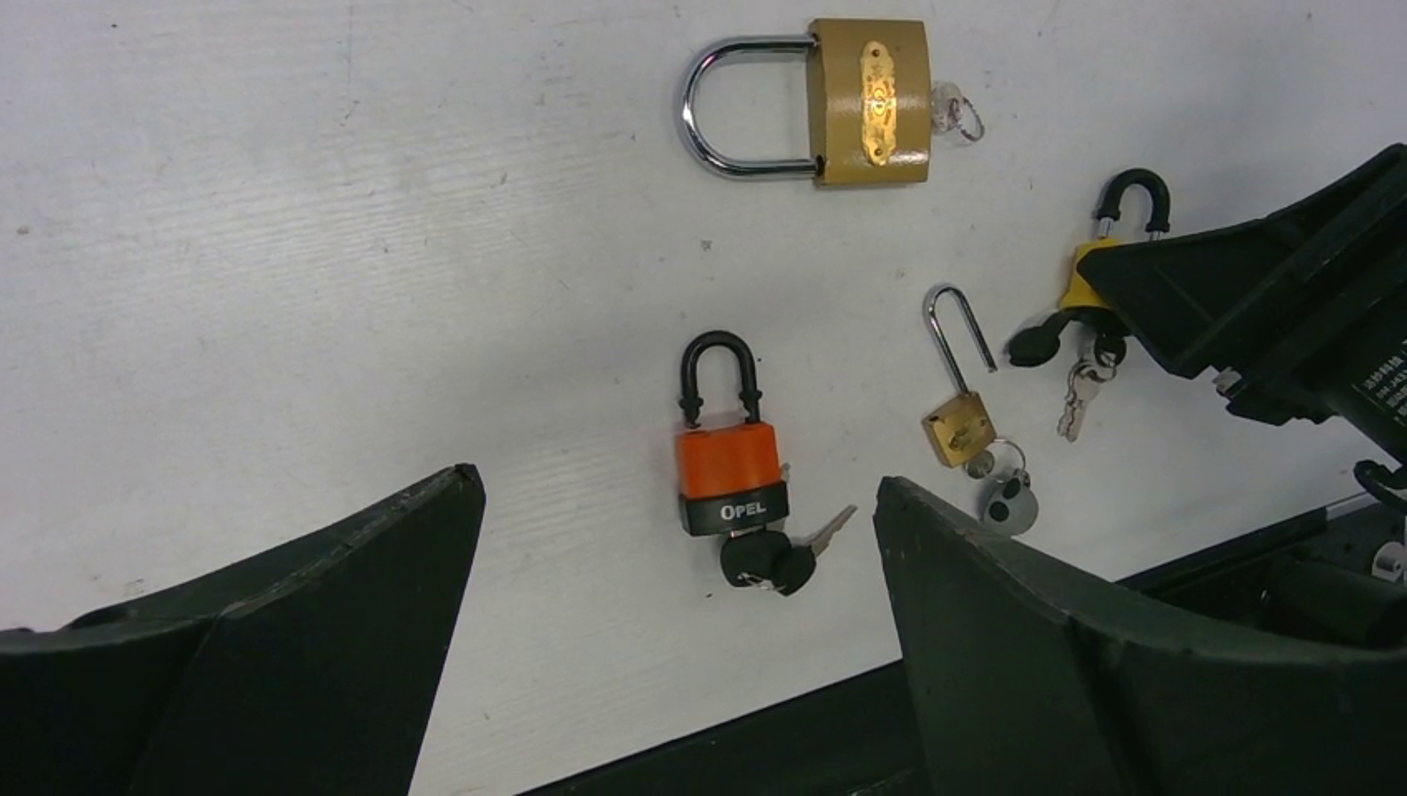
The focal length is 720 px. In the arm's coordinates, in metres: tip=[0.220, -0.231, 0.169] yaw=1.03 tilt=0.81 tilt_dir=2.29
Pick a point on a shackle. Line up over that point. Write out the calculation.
Shackle: pixel (715, 339)
Spot straight below the gripper: (577, 400)
Offset right in the image ≈ 0.058 m
Offset up in the image ≈ 0.026 m
Image right, in the arm's axes = (cos(yaw), sin(yaw)) = (cos(1.03), sin(1.03)) = (0.515, 0.857)
Image up, in the arm's axes = (-sin(yaw), cos(yaw)) = (-0.857, 0.515)
Move = offset right × image right + offset up × image up = 0.058 × (0.515, 0.857) + 0.026 × (-0.857, 0.515) = (0.008, 0.063) m
Target = tip + move = (0.220, -0.231) + (0.008, 0.063) = (0.228, -0.168) m
Distance to move = √(0.008² + 0.063²) = 0.064 m
Already lined up (within 0.02 m)? 0.064 ≥ 0.02, so no
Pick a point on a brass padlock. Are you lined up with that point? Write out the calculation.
Brass padlock: pixel (866, 53)
Spot straight below the gripper: (577, 400)
Offset right in the image ≈ 0.117 m
Offset up in the image ≈ 0.143 m
Image right, in the arm's axes = (cos(yaw), sin(yaw)) = (cos(1.03), sin(1.03)) = (0.515, 0.857)
Image up, in the arm's axes = (-sin(yaw), cos(yaw)) = (-0.857, 0.515)
Move = offset right × image right + offset up × image up = 0.117 × (0.515, 0.857) + 0.143 × (-0.857, 0.515) = (-0.062, 0.174) m
Target = tip + move = (0.220, -0.231) + (-0.062, 0.174) = (0.158, -0.057) m
Distance to move = √((-0.062)² + 0.174²) = 0.185 m
Lined up (within 0.02 m)? 0.185 ≥ 0.02, so no
